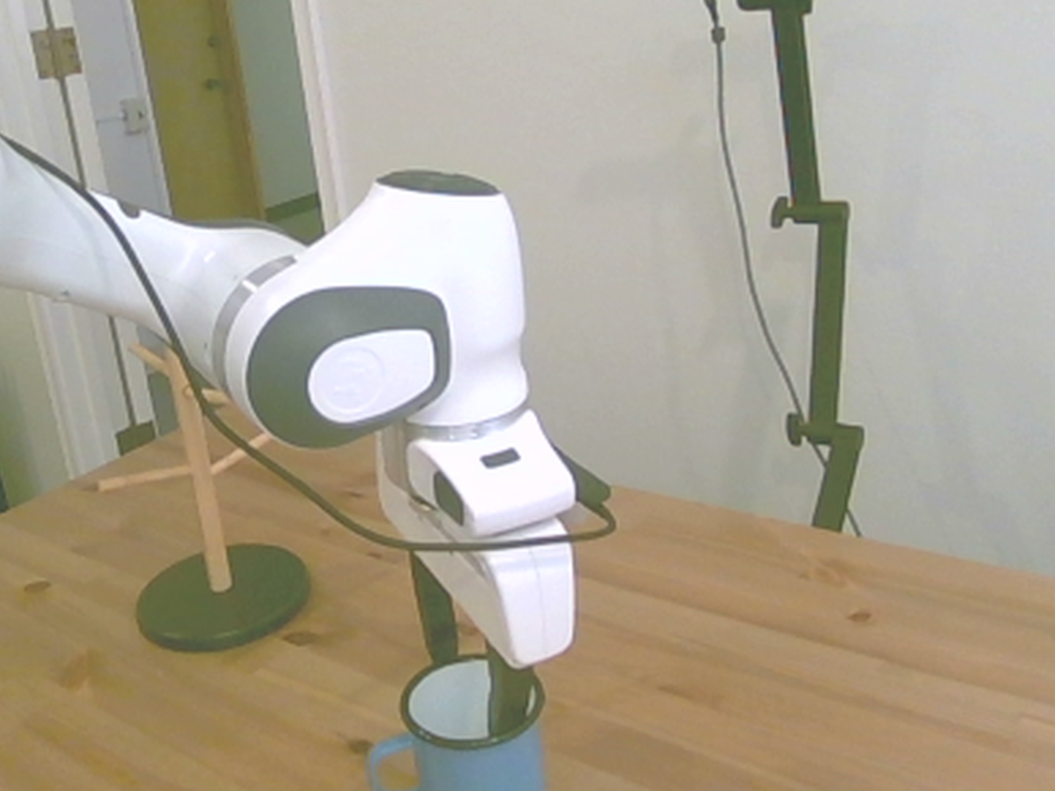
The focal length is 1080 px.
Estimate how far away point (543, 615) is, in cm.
56.5
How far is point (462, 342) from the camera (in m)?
0.568
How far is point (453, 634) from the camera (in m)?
0.723
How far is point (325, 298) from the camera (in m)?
0.521
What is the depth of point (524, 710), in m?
0.641
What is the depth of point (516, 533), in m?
0.567
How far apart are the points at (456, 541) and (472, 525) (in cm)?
7.5
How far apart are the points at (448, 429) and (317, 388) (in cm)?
9.7
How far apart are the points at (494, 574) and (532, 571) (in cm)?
2.0
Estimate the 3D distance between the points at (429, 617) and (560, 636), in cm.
15.8
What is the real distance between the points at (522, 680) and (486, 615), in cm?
6.1
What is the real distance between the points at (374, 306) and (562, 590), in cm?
18.4
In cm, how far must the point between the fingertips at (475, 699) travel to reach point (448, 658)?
4.0
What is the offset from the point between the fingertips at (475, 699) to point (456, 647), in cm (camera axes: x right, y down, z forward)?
-1.0, -2.2, 3.4
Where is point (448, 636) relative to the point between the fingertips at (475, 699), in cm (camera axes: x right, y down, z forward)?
-1.6, -3.1, 2.9
